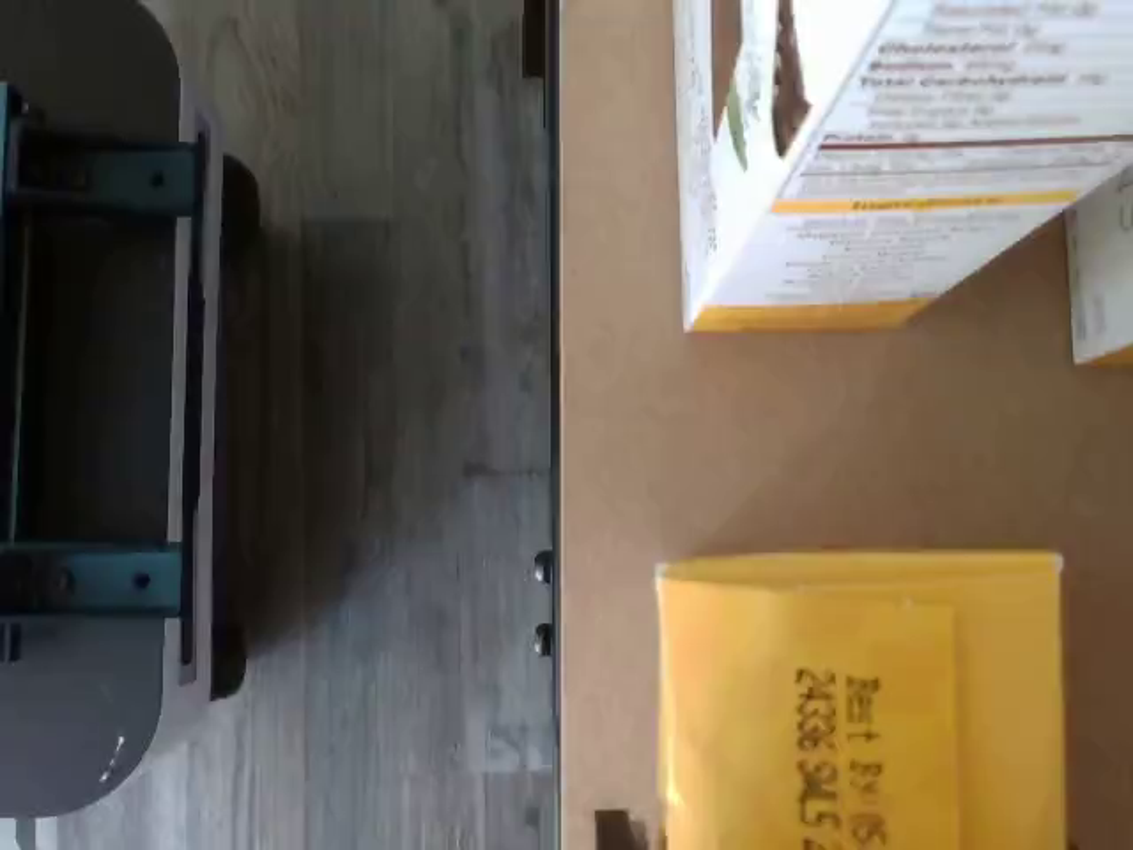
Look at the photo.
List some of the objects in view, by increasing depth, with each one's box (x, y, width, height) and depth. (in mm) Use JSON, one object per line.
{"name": "white food box", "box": [674, 0, 459, 331], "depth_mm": 145}
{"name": "dark gray stool", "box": [0, 0, 258, 823], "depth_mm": 629}

